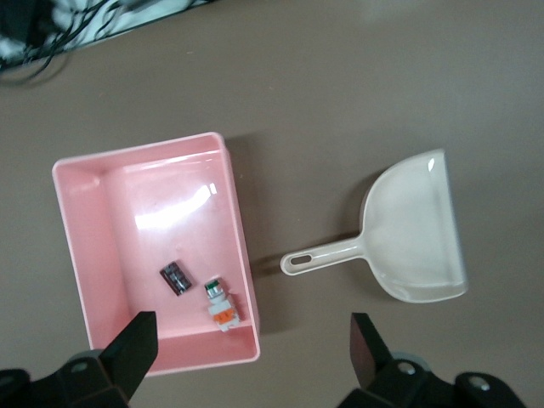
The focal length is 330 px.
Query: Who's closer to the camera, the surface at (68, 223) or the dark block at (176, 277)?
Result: the surface at (68, 223)
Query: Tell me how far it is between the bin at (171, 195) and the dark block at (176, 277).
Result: 0.135 m
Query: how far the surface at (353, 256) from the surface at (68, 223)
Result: 0.409 m
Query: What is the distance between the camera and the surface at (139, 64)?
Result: 0.533 m
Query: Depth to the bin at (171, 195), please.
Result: 0.545 m
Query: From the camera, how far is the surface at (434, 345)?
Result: 0.545 m
